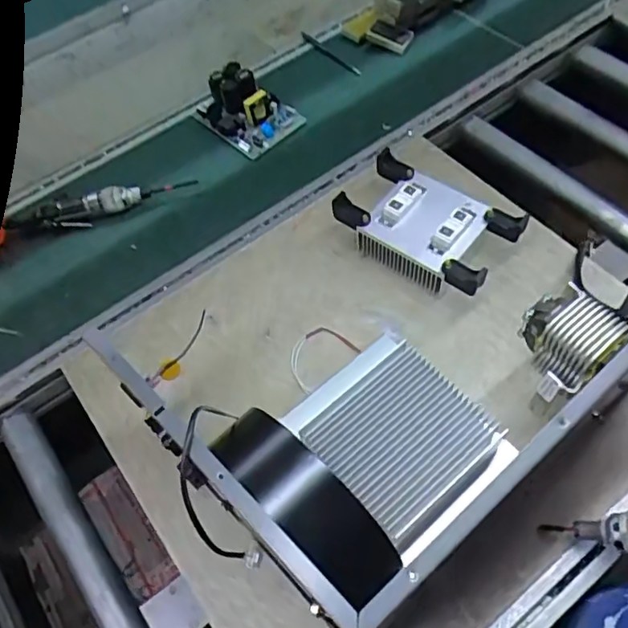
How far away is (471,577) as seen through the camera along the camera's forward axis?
0.657 metres

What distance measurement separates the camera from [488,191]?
3.141ft

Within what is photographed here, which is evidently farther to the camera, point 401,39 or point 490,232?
point 401,39

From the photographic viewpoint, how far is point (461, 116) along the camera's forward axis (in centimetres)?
107.6

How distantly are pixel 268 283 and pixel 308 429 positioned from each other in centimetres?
29.5

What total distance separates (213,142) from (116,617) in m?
0.746

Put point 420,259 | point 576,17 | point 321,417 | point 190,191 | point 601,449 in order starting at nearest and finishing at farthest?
point 321,417
point 601,449
point 420,259
point 190,191
point 576,17

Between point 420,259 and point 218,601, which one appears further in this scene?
point 420,259

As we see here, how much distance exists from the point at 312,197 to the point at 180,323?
303 millimetres

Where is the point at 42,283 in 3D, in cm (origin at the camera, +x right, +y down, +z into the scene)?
(-41.4, -4.7, 89.8)

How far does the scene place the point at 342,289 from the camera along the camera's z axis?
0.869 meters

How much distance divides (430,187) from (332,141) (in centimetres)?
25.7

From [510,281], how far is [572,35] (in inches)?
23.06

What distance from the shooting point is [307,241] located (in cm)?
91.4

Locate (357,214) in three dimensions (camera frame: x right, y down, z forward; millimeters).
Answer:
(64, -145, 854)

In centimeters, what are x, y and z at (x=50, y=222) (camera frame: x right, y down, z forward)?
(-42.4, -14.6, 94.5)

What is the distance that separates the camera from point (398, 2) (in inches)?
43.66

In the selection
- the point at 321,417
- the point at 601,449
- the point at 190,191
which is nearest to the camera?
the point at 321,417

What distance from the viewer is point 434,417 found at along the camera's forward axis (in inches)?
24.49

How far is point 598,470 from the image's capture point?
717 mm

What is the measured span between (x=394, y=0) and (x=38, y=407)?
0.941m

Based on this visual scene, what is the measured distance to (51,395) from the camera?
32.75 inches
